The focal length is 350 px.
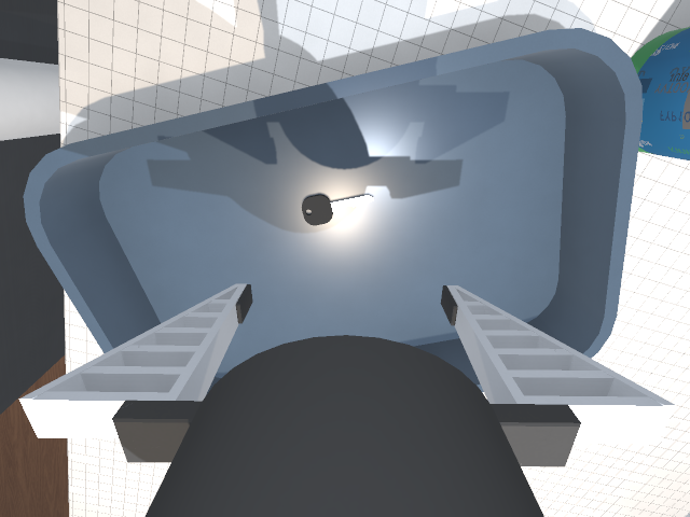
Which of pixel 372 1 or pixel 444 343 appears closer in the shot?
pixel 372 1

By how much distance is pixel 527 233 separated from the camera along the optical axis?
0.242 metres

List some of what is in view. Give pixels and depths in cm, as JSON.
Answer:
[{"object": "bin", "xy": [436, 171], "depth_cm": 22.4}, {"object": "key", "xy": [328, 207], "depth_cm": 23.0}]

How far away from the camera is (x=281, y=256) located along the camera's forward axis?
9.74 inches

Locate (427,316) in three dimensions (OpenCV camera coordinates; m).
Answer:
(0.063, 0.044, 0.269)

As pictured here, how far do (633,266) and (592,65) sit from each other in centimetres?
16.3

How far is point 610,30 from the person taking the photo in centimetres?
19.6

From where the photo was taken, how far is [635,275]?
260mm

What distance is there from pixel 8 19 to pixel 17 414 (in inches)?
55.57

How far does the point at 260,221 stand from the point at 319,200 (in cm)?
4.3

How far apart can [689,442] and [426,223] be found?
0.351 metres

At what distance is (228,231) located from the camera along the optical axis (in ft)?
0.785

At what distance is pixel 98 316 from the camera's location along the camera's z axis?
212mm

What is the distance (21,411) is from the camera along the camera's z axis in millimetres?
1292

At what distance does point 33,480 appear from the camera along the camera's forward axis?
1452 millimetres

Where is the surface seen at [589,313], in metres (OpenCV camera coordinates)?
(0.156, 0.036, 0.226)

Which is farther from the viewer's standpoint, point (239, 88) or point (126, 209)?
point (126, 209)

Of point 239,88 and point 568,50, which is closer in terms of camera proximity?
point 568,50
